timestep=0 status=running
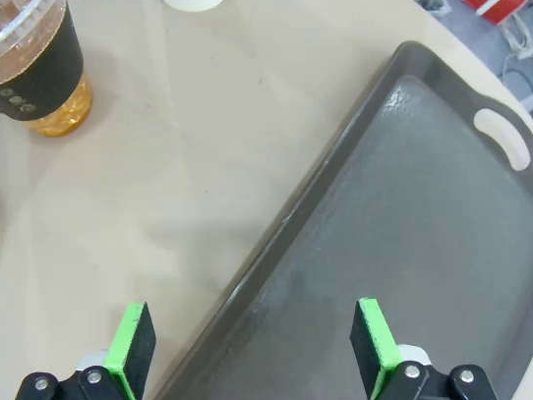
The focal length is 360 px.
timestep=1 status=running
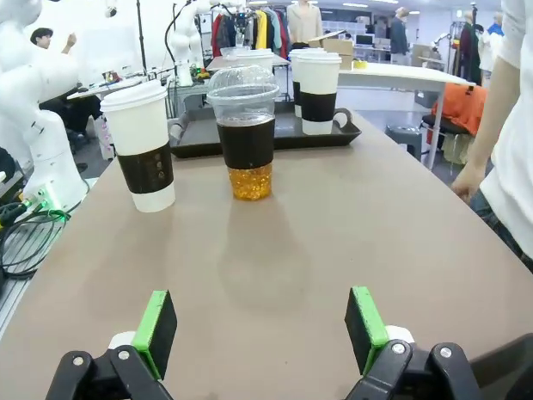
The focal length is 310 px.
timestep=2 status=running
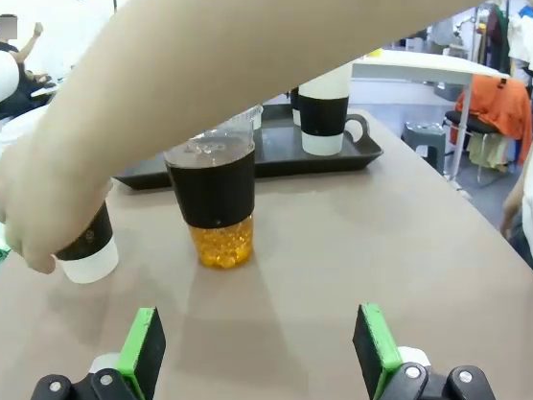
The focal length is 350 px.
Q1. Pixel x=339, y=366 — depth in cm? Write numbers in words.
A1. twenty-two centimetres

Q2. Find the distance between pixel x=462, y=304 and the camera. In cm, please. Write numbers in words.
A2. twenty-six centimetres

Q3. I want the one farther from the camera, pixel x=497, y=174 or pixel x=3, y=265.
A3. pixel x=497, y=174

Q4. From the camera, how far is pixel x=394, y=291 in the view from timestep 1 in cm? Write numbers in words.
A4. twenty-seven centimetres

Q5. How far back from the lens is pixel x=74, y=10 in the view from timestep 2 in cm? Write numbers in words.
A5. one hundred ninety centimetres

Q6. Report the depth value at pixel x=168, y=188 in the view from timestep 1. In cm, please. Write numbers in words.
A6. forty-two centimetres

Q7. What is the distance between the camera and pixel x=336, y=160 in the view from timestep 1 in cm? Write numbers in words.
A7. fifty-four centimetres

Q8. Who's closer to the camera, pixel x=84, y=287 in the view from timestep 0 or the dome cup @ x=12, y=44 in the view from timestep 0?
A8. the dome cup @ x=12, y=44 in the view from timestep 0

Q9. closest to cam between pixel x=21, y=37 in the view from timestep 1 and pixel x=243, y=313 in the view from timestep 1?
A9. pixel x=243, y=313 in the view from timestep 1

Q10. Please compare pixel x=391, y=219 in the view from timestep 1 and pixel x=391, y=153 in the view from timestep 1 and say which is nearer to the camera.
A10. pixel x=391, y=219 in the view from timestep 1

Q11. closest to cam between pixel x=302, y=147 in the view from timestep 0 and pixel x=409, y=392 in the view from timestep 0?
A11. pixel x=409, y=392 in the view from timestep 0

